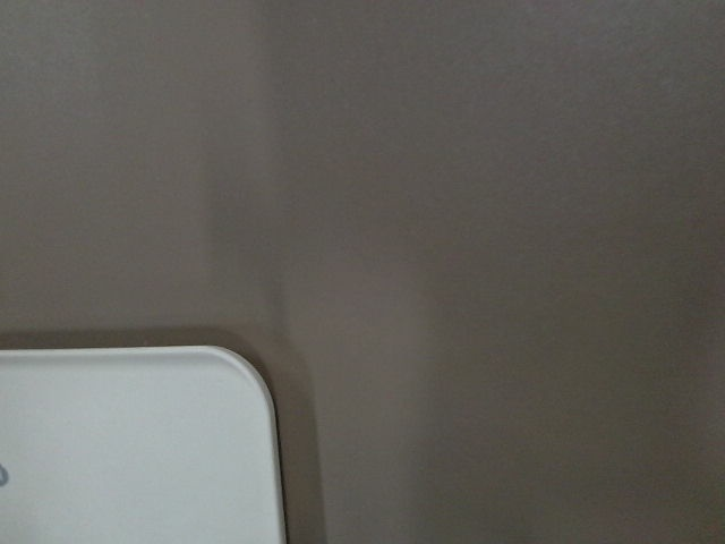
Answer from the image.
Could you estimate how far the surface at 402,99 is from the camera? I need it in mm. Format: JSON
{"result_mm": 222}
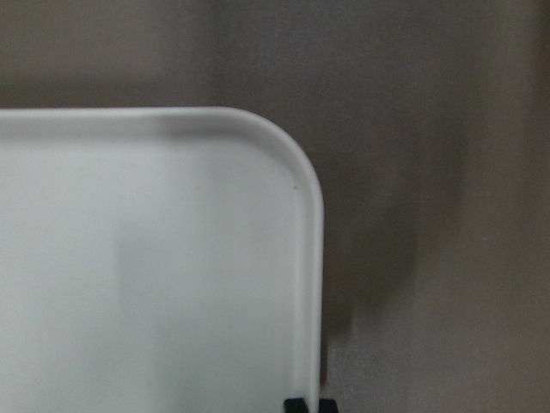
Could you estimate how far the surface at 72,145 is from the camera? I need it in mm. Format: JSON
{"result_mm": 157}
